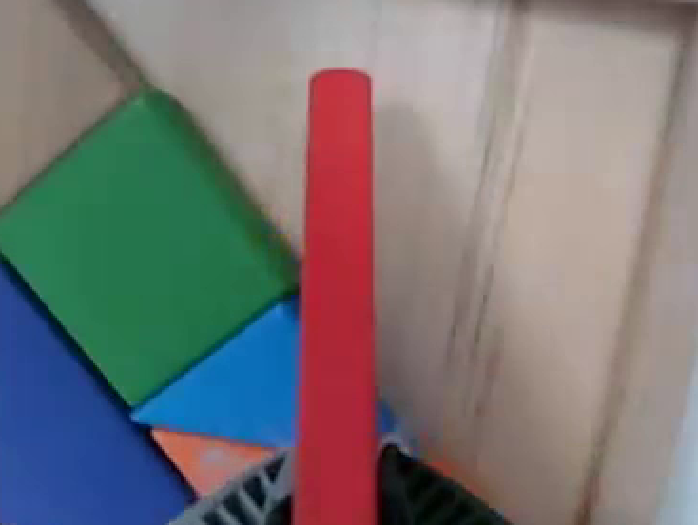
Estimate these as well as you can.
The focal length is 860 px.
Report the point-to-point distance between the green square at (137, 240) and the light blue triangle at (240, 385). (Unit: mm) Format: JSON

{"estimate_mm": 27}

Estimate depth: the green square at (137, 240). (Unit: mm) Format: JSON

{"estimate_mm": 133}

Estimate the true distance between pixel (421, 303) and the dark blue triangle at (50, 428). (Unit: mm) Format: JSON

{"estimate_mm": 66}

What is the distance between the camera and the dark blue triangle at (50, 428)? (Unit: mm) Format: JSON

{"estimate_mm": 145}

